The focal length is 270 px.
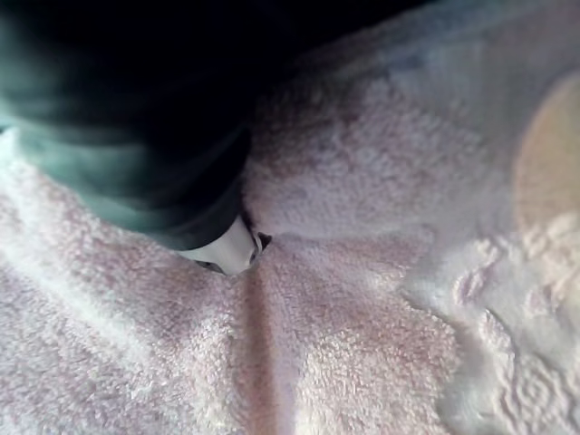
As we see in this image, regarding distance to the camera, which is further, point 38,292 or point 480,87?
point 38,292

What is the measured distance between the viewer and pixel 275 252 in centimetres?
9.9

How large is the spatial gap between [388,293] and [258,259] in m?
0.048

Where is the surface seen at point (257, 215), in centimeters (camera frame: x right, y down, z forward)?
(-0.8, -0.4, 8.8)

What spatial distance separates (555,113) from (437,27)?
0.042 m

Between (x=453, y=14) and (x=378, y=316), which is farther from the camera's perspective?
(x=378, y=316)

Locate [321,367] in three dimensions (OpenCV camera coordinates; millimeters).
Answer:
(14, 49, 97)

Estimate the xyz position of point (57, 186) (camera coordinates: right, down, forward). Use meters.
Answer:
(-0.073, -0.013, 0.090)

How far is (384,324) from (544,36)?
0.090 m

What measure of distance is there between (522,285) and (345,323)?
61 mm

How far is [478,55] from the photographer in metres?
0.064

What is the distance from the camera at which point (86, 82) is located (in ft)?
0.119

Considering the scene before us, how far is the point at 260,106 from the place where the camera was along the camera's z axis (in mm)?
70

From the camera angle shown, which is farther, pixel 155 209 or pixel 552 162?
pixel 552 162

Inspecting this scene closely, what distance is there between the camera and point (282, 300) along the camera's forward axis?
0.320ft

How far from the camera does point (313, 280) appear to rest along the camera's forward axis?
9.9 centimetres

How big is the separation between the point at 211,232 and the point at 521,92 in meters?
0.087

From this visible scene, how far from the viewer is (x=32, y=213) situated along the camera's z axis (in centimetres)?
9.1

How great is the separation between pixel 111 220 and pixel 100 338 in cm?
5.5

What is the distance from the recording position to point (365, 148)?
2.91 inches

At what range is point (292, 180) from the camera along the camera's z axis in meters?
0.080
